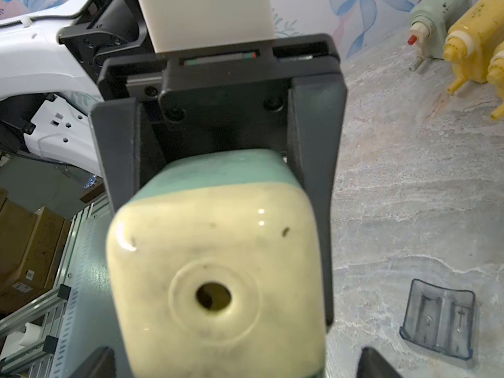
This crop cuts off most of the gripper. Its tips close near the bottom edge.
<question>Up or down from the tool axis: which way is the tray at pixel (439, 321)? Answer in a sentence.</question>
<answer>In the gripper frame, pointing straight at the tray at pixel (439, 321) requires the gripper to move down.</answer>
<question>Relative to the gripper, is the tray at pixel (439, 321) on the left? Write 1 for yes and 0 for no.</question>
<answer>0</answer>
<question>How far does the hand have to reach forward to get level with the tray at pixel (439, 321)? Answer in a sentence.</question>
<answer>The fingertips would draw level with the tray at pixel (439, 321) after a forward move of 16.7cm.</answer>
